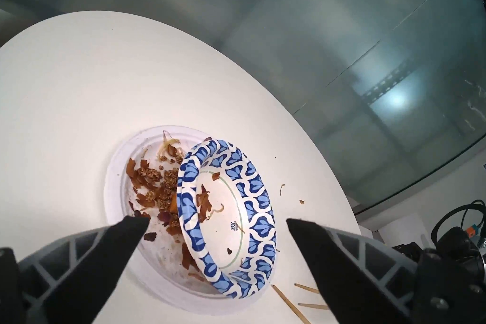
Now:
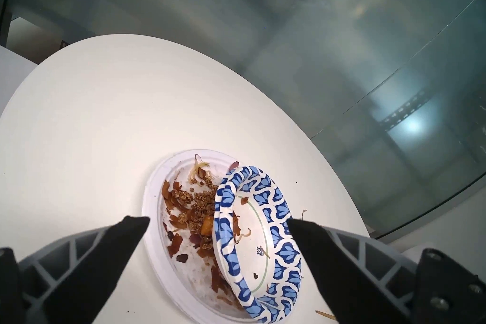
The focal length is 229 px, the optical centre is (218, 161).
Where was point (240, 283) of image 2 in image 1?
[205, 259]
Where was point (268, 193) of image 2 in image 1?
[240, 167]
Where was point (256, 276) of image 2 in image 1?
[229, 251]
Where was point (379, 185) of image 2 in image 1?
[362, 158]
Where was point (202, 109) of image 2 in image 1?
[175, 85]
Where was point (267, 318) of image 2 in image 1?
[237, 293]
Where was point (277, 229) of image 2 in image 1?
[252, 203]
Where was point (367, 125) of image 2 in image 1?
[349, 99]
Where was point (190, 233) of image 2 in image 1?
[158, 211]
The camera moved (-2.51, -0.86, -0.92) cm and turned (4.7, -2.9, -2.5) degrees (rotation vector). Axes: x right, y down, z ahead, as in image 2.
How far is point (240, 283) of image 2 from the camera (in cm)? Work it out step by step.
Same point in image 1: (205, 259)
Lens distortion: small
Without the rotation = (205, 259) rotated by (-4.7, 2.9, 2.5) degrees = (211, 281)
Shift in x = 211 - 240 = -29 px
Pixels from centre = 211 - 218 = -7 px
Depth = (focal length * move right - pixels from centre * move ahead) / shift = (229 * (-2.51) - (-7) * (-0.92)) / (-29) = (-574.79 - 6.44) / (-29) = -581.23 / (-29) = 20.0 cm
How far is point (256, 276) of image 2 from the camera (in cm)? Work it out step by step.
Same point in image 1: (229, 251)
Lens distortion: small
Without the rotation = (229, 251) rotated by (-4.7, 2.9, 2.5) degrees = (237, 274)
Shift in x = 237 - 256 = -19 px
Pixels from centre = 237 - 218 = 19 px
Depth = (focal length * move right - pixels from centre * move ahead) / shift = (229 * (-2.51) - 19 * (-0.92)) / (-19) = (-574.79 - (-17.48)) / (-19) = -557.31 / (-19) = 29.3 cm
